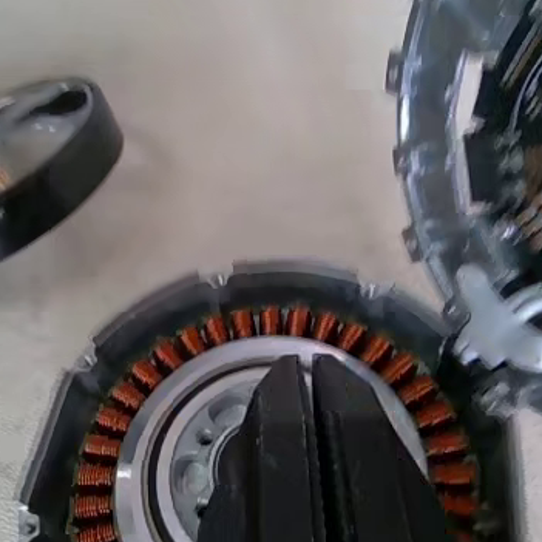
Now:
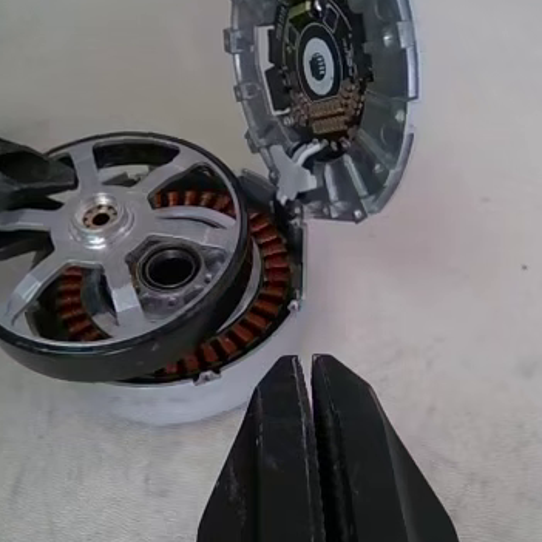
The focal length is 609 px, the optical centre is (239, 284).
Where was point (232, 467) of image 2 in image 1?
on the gripper
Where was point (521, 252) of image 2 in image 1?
out of view
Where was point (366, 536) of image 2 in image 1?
on the gripper
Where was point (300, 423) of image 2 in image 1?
on the gripper
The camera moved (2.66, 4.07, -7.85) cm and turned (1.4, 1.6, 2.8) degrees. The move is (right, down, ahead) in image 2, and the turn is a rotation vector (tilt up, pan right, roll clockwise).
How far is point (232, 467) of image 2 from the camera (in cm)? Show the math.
Same point in image 1: it moves with the camera, so can't triangulate
Estimated depth: about 7.6 cm
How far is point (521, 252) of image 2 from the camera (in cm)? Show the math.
Same point in image 1: out of view, so can't triangulate
Estimated depth: about 21.0 cm
